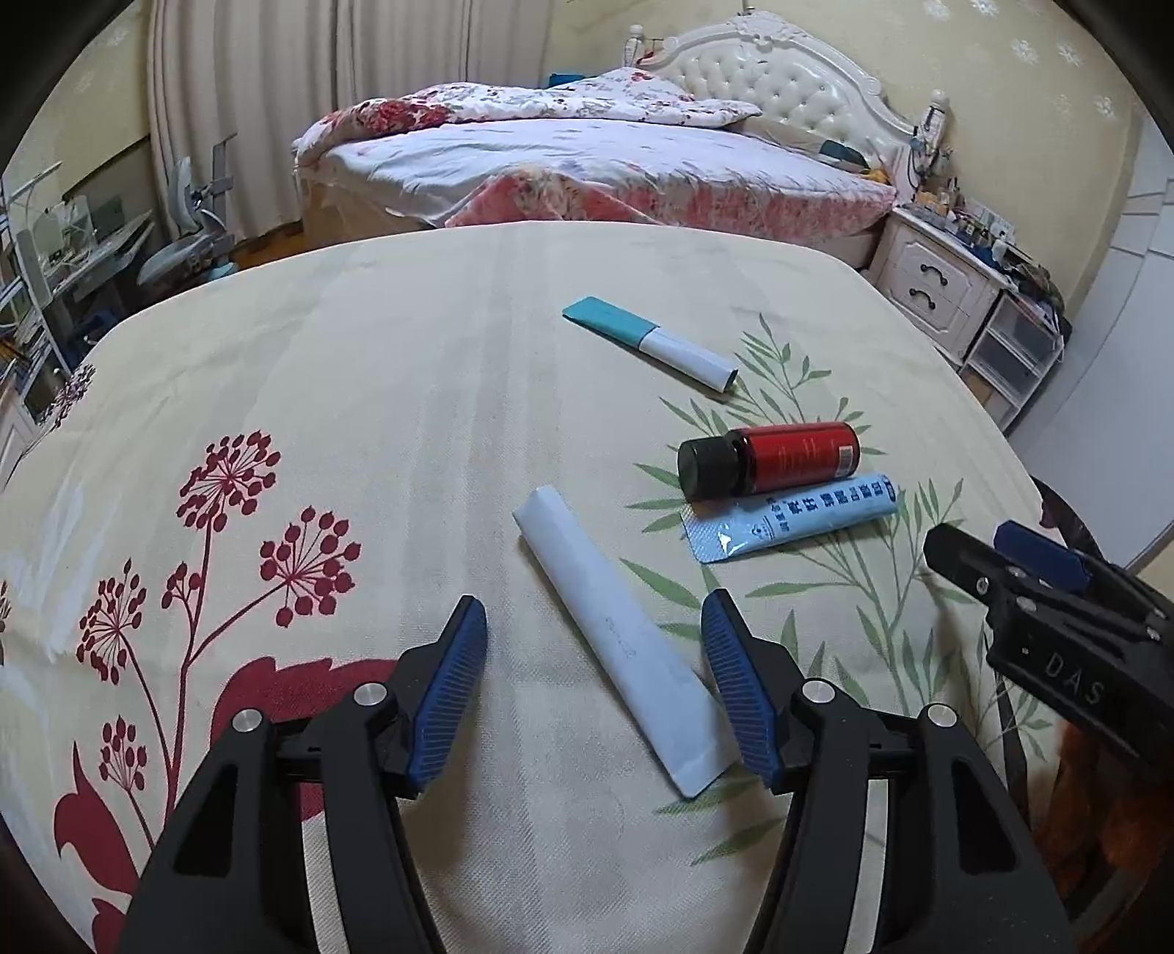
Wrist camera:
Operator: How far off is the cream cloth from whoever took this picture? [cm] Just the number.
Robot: 18.0
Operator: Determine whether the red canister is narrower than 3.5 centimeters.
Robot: Yes.
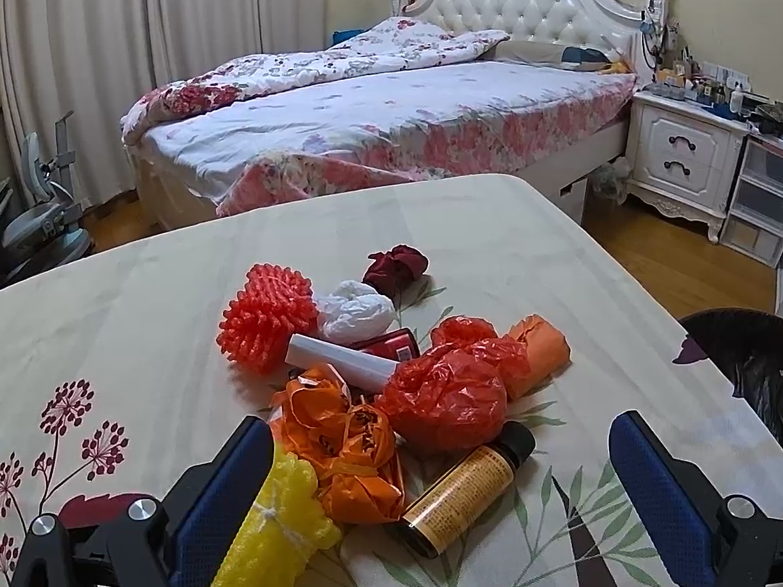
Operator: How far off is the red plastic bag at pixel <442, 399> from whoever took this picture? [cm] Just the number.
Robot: 16.6
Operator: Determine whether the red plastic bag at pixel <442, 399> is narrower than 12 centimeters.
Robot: Yes.
